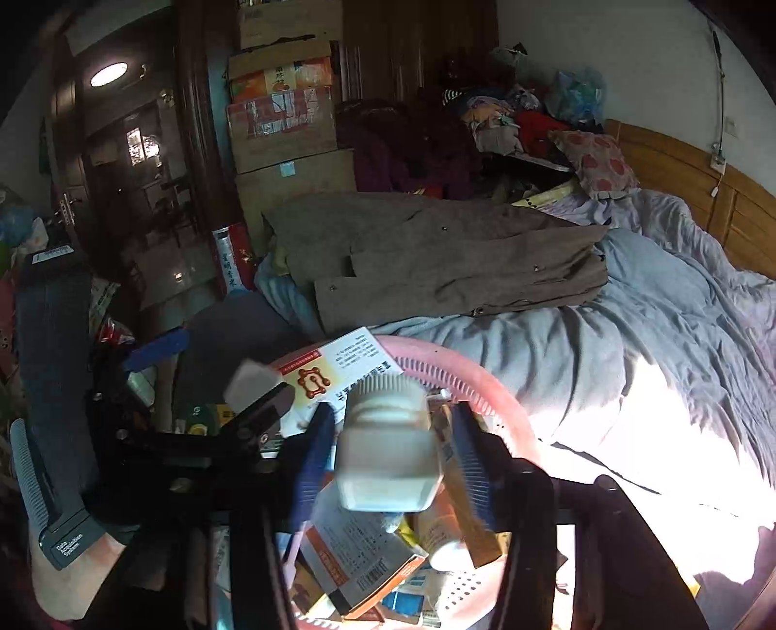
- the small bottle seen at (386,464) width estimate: 32 mm
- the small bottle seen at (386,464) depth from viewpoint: 86 mm
